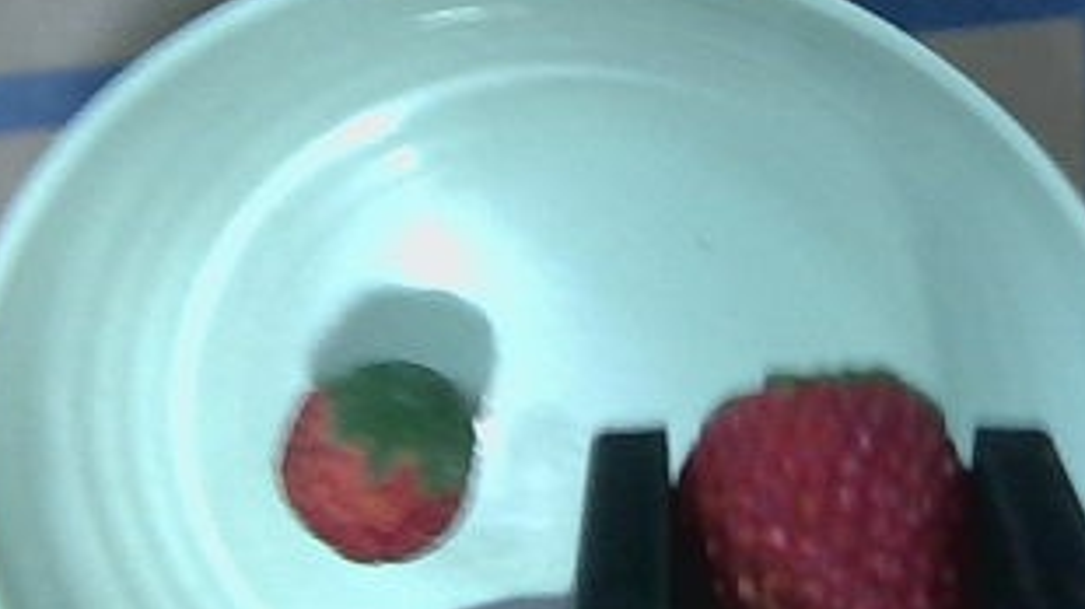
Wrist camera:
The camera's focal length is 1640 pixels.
Which way, up or down in the image, would the plate seen at (607, 176) have to slide to end up at the dark-red strawberry seen at (376, 463)? Answer: down
Imagine someone sliding the dark-red strawberry seen at (376, 463) over to the plate seen at (607, 176). Right or left, in the image? Answer: right
Would a 6 cm gap between the fingers be too small for the dark-red strawberry seen at (376, 463)? Answer yes or no. Answer: No
